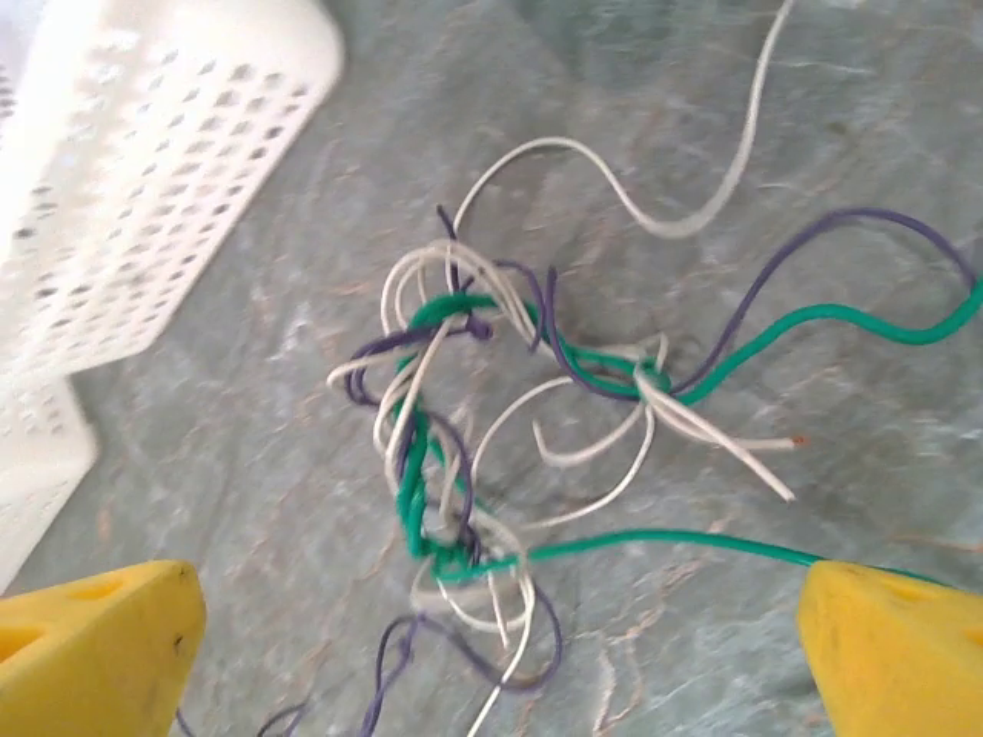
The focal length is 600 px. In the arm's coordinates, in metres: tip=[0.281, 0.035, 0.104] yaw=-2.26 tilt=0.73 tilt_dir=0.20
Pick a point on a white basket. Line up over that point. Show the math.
White basket: pixel (162, 108)
Spot straight below the gripper: (683, 482)
Offset right in the image ≈ -0.129 m
Offset up in the image ≈ 0.109 m
Image right, in the arm's axes = (cos(yaw), sin(yaw)) = (cos(-2.26), sin(-2.26)) = (-0.636, -0.772)
Image up, in the arm's axes = (-sin(yaw), cos(yaw)) = (0.772, -0.636)
Move = offset right · image right + offset up · image up = -0.129 · (-0.636, -0.772) + 0.109 · (0.772, -0.636) = (0.166, 0.030) m
Target = tip + move = (0.281, 0.035) + (0.166, 0.030) = (0.447, 0.065) m
Length of the move = √(0.166² + 0.030²) = 0.169 m
Already lined up (within 0.02 m)? 0.169 ≥ 0.02, so no
